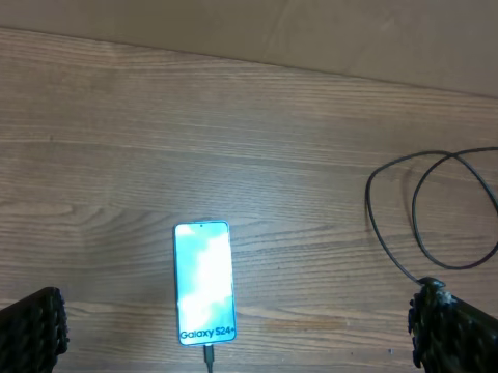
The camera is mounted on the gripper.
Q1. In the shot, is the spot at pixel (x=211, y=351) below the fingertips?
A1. yes

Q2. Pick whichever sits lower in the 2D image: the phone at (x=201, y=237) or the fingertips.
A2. the fingertips

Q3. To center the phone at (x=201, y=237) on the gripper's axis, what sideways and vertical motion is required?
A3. 3.8 cm to the left, 19.4 cm down

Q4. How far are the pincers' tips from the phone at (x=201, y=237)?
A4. 37.2 cm

